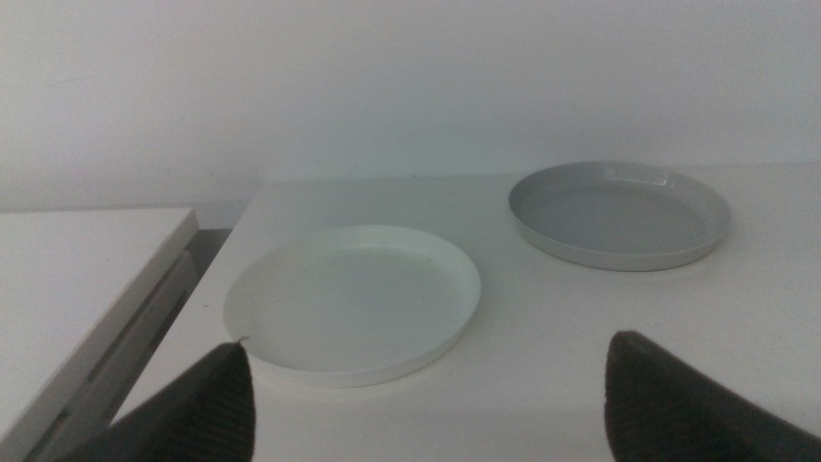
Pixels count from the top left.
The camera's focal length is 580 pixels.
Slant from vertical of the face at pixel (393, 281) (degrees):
90°
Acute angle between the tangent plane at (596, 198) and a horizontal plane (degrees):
1°
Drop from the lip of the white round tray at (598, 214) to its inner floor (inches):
0.6 inches
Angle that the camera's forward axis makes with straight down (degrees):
61°
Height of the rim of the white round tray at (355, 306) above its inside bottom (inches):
0.6 inches
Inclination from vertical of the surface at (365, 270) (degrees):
89°
